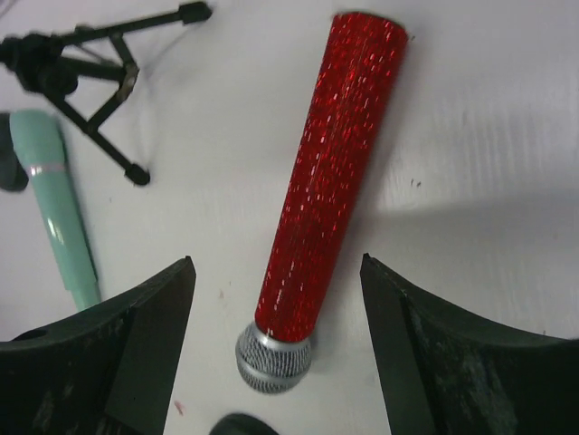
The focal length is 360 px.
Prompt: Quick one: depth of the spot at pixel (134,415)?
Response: About 4 inches.

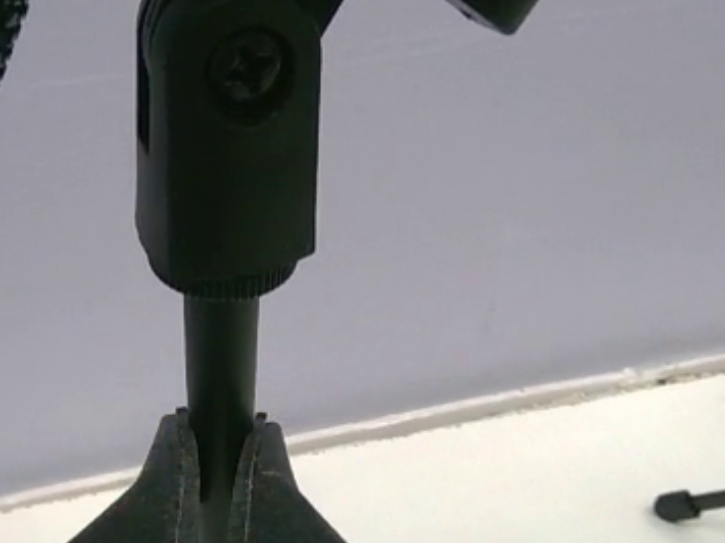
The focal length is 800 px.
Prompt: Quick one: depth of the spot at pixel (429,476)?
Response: About 18 inches.

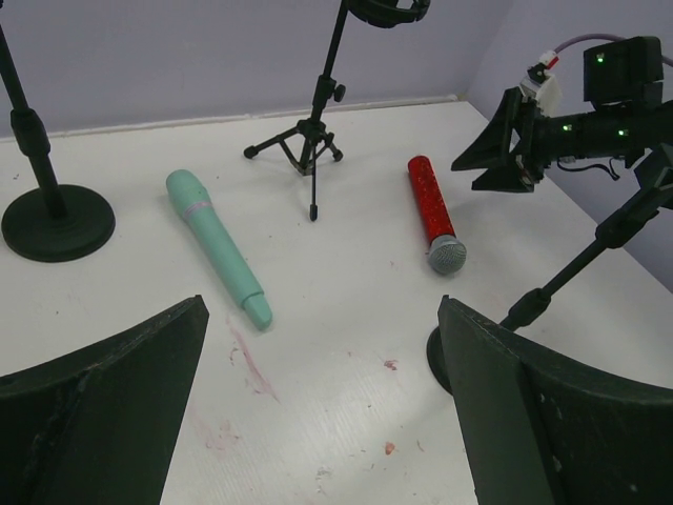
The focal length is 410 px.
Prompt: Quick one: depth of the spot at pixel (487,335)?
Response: About 4 inches.

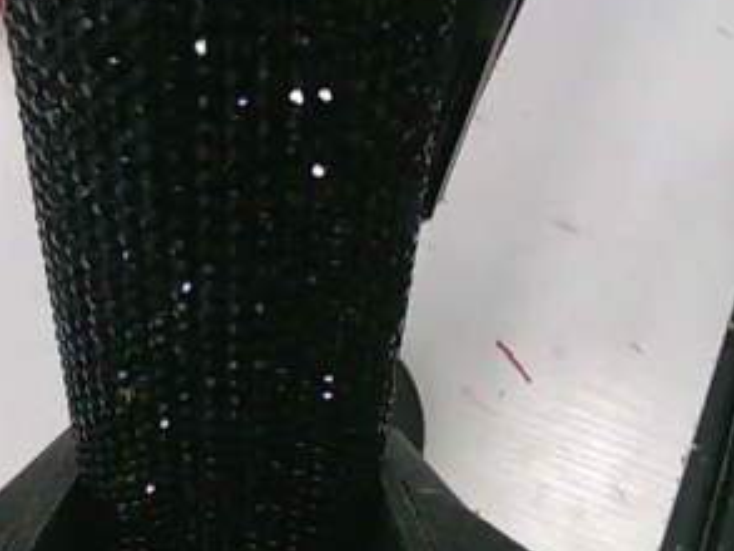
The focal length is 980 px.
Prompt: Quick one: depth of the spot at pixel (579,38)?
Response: About 20 inches.

